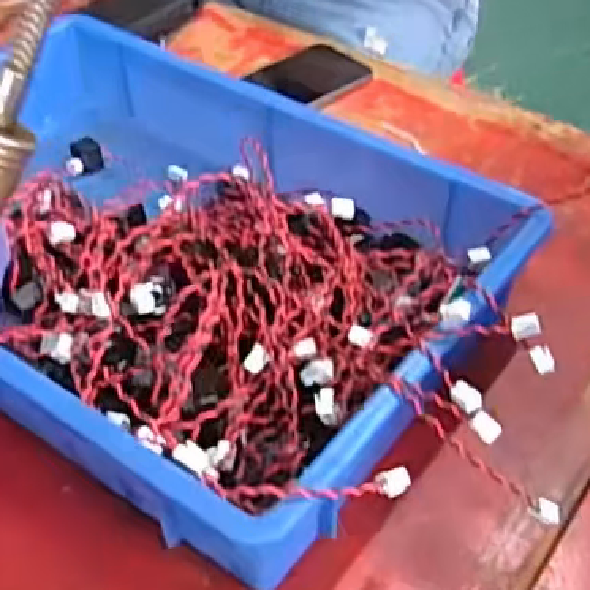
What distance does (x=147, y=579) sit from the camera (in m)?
0.470

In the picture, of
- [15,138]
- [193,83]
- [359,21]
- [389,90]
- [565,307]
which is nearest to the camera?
[15,138]

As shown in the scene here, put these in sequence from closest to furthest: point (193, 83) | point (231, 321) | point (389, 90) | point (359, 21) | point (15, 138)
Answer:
point (15, 138) < point (231, 321) < point (193, 83) < point (389, 90) < point (359, 21)

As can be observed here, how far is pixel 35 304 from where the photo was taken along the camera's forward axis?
552mm

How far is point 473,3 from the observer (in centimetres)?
115.7

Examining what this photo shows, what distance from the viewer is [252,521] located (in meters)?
0.407

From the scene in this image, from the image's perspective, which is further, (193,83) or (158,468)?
(193,83)

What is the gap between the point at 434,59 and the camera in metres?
1.096

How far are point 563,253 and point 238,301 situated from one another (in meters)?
0.258

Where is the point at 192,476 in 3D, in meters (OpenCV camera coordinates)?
(-0.047, 0.084, 0.426)

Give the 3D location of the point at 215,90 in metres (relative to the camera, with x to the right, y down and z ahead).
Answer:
(-0.058, -0.149, 0.665)

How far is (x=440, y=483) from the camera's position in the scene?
19.62 inches

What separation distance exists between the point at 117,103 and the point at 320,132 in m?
0.190

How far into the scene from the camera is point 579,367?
557 mm

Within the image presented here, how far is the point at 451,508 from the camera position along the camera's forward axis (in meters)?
0.489

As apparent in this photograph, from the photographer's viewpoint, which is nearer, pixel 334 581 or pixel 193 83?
pixel 334 581

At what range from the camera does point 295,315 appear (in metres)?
0.515

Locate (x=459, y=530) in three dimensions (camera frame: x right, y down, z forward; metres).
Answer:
(0.087, 0.125, 0.481)

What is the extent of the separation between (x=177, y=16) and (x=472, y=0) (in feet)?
1.542

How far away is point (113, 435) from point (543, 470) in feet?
0.778

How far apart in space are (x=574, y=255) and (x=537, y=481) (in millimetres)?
200

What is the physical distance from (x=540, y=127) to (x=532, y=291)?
0.196 m

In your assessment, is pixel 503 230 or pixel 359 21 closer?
pixel 503 230
